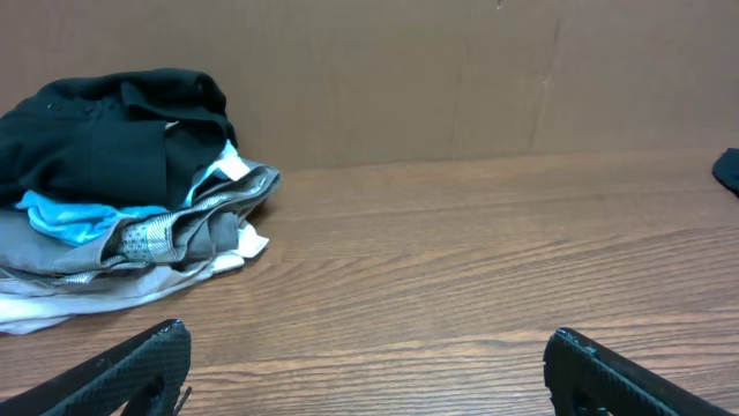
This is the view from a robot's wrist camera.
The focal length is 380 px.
The side of the gripper that the cloth located at (90, 148) is on is the left.
The approach depth from the fingertips to the cloth located at (90, 148) is about 23 cm.
